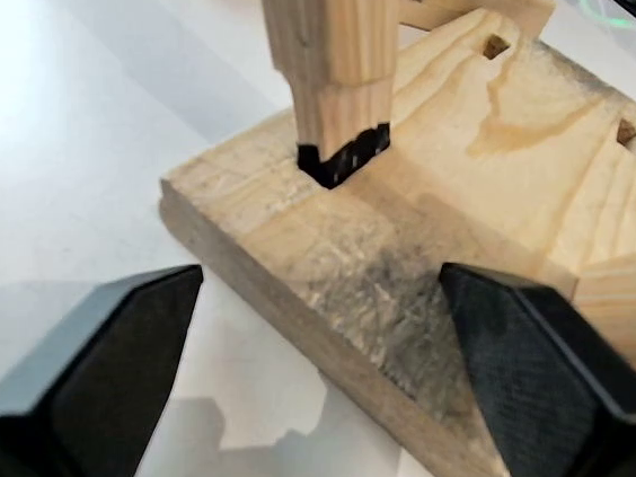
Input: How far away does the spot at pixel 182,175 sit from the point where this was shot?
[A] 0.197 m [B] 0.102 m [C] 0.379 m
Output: [B] 0.102 m
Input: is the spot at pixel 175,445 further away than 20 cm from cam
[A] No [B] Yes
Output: [A] No
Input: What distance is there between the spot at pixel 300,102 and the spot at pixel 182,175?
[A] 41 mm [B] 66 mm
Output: [A] 41 mm
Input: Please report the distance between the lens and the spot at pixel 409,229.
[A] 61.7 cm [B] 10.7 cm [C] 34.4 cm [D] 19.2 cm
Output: [B] 10.7 cm
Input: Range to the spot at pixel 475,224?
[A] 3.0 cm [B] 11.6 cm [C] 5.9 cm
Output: [B] 11.6 cm
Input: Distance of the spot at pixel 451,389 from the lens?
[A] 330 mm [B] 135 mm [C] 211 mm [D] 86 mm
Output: [D] 86 mm
